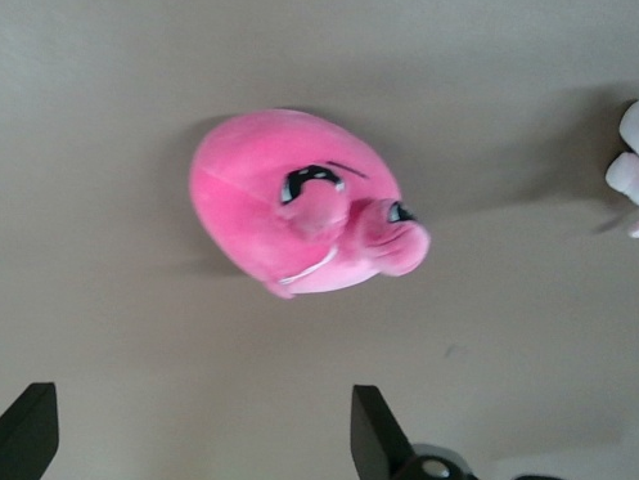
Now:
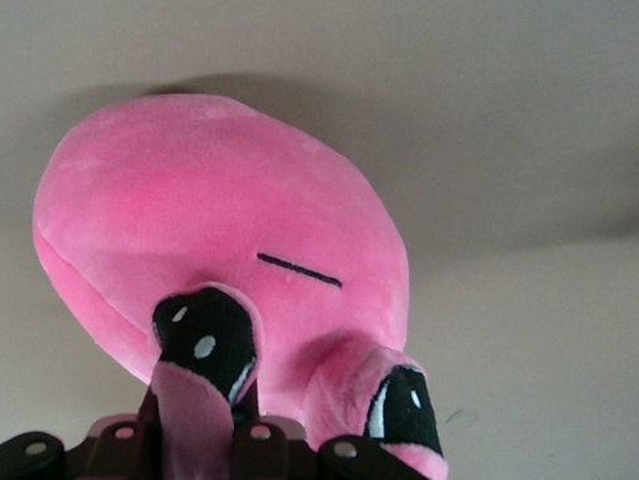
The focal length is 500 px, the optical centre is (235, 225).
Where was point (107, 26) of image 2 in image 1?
[220, 83]
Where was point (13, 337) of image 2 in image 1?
[140, 295]
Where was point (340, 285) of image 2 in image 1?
[367, 178]
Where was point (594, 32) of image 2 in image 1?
[485, 75]
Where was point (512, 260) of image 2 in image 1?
[467, 219]
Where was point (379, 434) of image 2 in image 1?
[394, 219]
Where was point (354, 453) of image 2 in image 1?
on the gripper
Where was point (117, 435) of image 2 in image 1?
on the gripper
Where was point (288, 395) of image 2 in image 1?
[347, 232]
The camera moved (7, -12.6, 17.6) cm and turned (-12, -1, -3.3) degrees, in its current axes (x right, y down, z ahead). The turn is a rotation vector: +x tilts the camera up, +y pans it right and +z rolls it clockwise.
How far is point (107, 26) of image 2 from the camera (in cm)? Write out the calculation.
Same point in image 1: (220, 83)
Lens distortion: small
Corrected for the turn = (220, 83) rotated by (12, 1, 3.3) degrees = (240, -40)
Parallax in x = 240 - 107 = 133 px
Pixels from centre = 240 - 235 = 5 px
Depth = (focal length * move right - pixels from centre * move ahead) / parallax = (500 * 7 - 5 * 17.6) / 133 = (3500 - 88) / 133 = 3412 / 133 = 25.7 cm
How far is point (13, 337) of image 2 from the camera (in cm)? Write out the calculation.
Same point in image 1: (140, 295)
Lens distortion: small
Corrected for the turn = (140, 295) rotated by (12, 1, 3.3) degrees = (149, 184)
Parallax in y = 184 - 337 = -153 px
Pixels from centre = 184 - 225 = -41 px
Depth = (focal length * move down - pixels from centre * move ahead) / parallax = (500 * (-12.6) - (-41) * 17.6) / (-153) = (-6300 - (-721.6)) / (-153) = -5578.4 / (-153) = 36.5 cm
